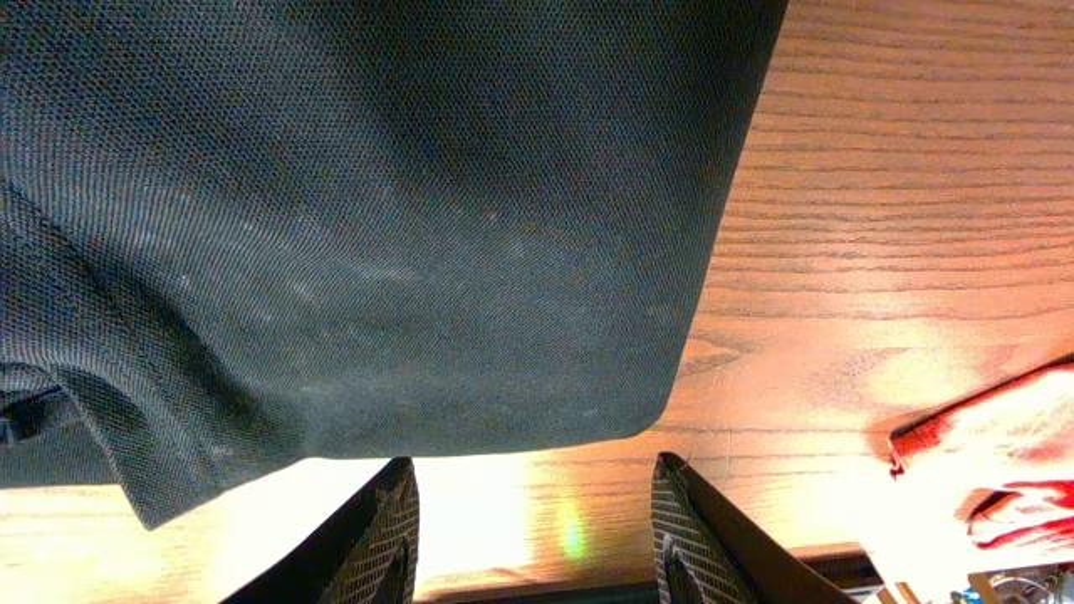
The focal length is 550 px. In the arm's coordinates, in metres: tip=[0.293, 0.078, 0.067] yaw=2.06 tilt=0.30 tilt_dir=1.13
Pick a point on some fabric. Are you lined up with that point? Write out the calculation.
Fabric: pixel (994, 442)
Going straight down, the gripper lands at: (481, 248)
Error right in the picture ≈ 0.244 m
Error up in the picture ≈ -0.134 m
Picture right, in the arm's axes = (cos(yaw), sin(yaw)) = (cos(2.06), sin(2.06)) = (-0.470, 0.883)
Picture up, in the arm's axes = (-sin(yaw), cos(yaw)) = (-0.883, -0.470)
Move = error right × picture right + error up × picture up = 0.244 × (-0.470, 0.883) + (-0.134) × (-0.883, -0.470) = (0.004, 0.278) m
Goal = tip + move = (0.293, 0.078) + (0.004, 0.278) = (0.297, 0.356) m
Length of the move = √(0.004² + 0.278²) = 0.278 m
Lined up (within 0.02 m)? 0.278 ≥ 0.02, so no
